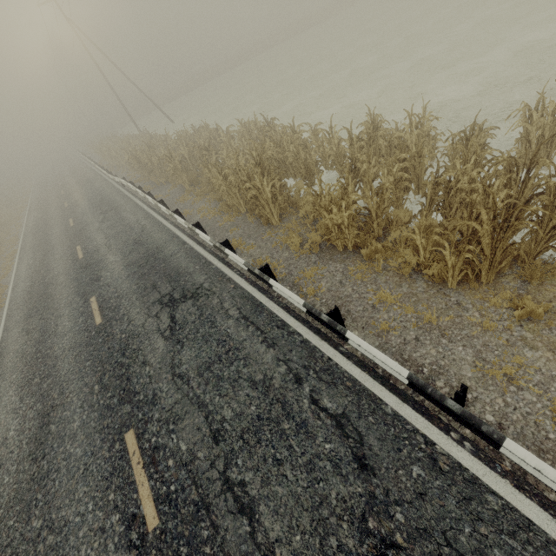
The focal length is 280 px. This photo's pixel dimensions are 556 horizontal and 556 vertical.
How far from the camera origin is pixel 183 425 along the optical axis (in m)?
4.89

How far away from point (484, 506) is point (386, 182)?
6428 mm

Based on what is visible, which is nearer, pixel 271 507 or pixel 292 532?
pixel 292 532

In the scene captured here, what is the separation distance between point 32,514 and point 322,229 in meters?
7.74

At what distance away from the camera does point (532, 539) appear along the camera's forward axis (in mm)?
2754

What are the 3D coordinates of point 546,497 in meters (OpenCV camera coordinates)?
(2.88, 2.35, 2.98)

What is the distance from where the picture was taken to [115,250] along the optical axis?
11445 millimetres

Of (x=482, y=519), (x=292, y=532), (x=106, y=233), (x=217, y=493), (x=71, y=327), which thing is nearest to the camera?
(x=482, y=519)

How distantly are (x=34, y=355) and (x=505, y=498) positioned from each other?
36.4ft

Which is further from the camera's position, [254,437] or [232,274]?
[232,274]

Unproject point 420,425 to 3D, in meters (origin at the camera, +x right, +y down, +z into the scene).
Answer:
(1.91, 1.98, 3.74)

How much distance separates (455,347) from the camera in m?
4.39

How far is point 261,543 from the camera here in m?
3.42

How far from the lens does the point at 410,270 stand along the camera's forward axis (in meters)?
5.46

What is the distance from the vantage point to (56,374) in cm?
723

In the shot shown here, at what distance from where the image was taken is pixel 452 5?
23.2 meters

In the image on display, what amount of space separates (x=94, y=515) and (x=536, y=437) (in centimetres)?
639

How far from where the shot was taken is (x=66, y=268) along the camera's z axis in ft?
39.6

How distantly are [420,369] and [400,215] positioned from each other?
363cm

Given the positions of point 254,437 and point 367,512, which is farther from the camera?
point 254,437

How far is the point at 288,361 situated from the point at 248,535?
2397mm

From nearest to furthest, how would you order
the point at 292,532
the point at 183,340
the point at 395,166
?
the point at 292,532 → the point at 183,340 → the point at 395,166
